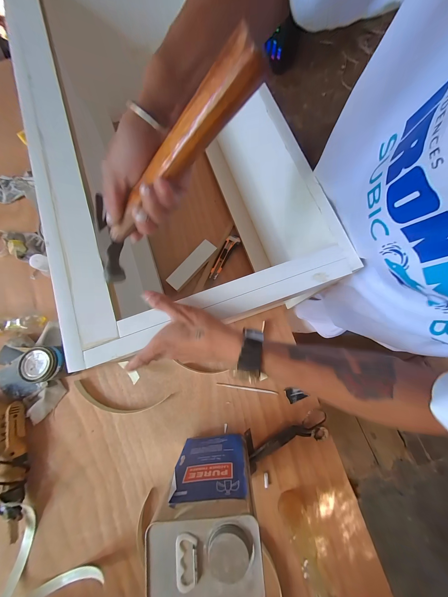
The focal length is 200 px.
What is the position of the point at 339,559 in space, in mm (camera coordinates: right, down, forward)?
(261, 588, 436)

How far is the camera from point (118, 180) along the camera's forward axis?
0.190 meters

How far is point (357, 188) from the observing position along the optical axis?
24.0 cm

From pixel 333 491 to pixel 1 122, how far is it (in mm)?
1587

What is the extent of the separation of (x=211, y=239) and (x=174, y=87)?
508 mm

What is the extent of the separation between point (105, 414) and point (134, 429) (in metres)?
0.087

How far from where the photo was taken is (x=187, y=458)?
412 millimetres

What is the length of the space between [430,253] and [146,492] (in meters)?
0.701

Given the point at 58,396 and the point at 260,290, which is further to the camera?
the point at 58,396

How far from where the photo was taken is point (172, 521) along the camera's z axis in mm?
272

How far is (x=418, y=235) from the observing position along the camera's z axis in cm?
16.9

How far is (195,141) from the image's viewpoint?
0.497 ft

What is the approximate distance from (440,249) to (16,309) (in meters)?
0.887

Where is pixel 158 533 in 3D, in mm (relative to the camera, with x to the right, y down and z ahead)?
(-89, 323, 268)

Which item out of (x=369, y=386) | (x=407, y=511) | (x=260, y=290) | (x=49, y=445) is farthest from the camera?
(x=407, y=511)

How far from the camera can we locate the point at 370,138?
0.655 ft

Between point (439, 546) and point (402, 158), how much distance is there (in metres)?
1.881

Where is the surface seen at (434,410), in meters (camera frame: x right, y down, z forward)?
(0.188, 0.101, 0.175)

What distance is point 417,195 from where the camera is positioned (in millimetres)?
151

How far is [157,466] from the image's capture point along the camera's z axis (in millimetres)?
491

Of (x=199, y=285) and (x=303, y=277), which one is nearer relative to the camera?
(x=303, y=277)

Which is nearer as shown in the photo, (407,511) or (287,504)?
(287,504)

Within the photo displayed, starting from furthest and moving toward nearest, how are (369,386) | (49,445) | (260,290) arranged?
(49,445) > (260,290) > (369,386)
